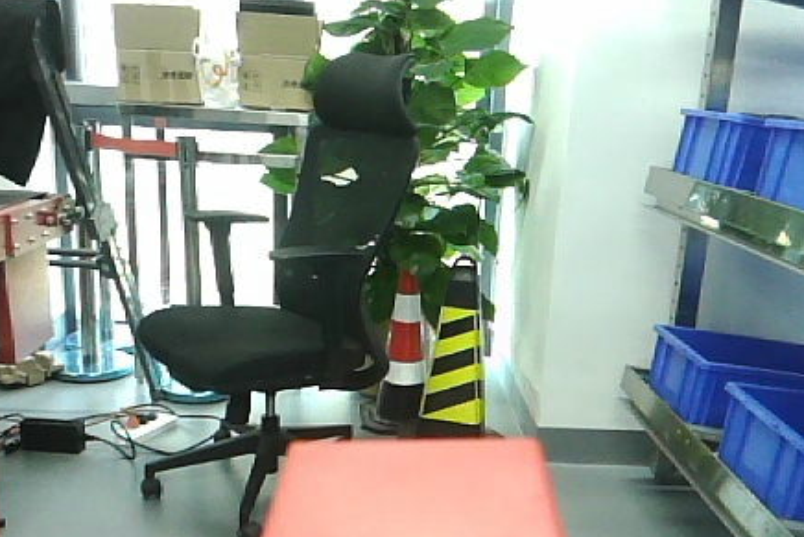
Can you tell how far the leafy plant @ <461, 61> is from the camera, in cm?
That's 288.3 cm.

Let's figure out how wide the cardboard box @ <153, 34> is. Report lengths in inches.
About 9.2 in.

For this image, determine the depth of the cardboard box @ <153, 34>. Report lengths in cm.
Maybe 283.9 cm.

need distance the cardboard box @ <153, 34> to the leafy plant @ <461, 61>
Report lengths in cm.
Straight line: 96.3 cm.

